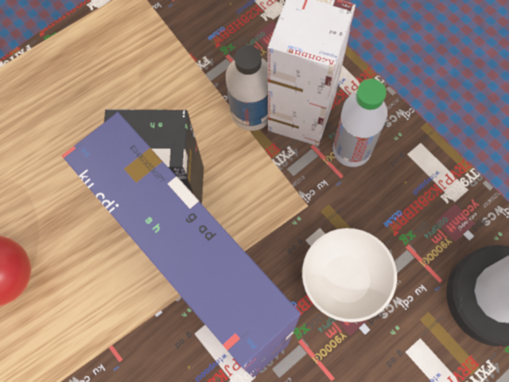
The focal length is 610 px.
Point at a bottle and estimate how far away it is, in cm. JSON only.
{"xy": [360, 123], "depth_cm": 67.2}
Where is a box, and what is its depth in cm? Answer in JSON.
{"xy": [185, 243], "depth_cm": 43.9}
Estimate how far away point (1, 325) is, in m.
0.73
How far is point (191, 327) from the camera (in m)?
0.73
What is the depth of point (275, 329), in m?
0.42
